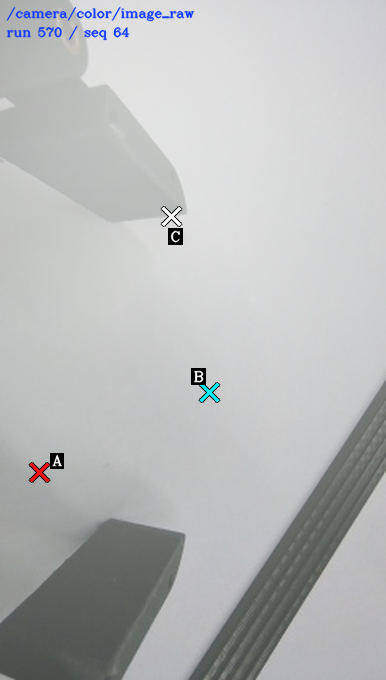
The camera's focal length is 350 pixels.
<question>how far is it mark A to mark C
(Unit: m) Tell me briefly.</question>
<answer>It comes to 0.083m.</answer>
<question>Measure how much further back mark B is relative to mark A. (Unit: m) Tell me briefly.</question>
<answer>0.023m more distance.</answer>
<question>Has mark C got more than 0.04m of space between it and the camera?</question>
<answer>yep</answer>
